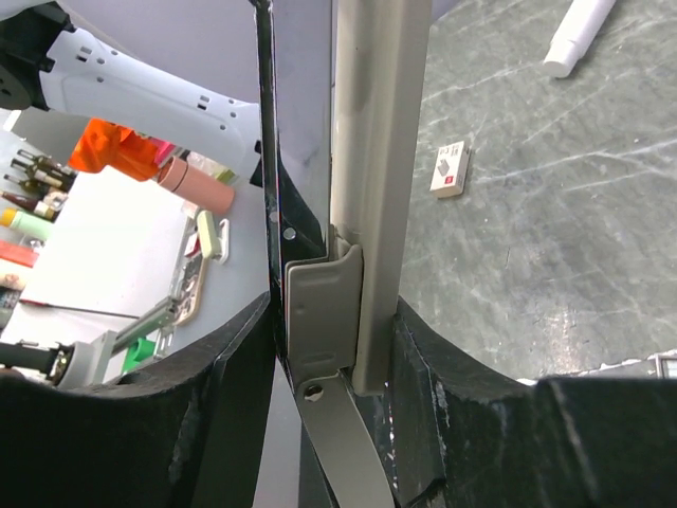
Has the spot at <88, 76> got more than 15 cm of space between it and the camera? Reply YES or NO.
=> YES
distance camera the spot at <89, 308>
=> 204.6 cm
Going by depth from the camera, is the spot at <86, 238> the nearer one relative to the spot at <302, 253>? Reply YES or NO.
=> NO
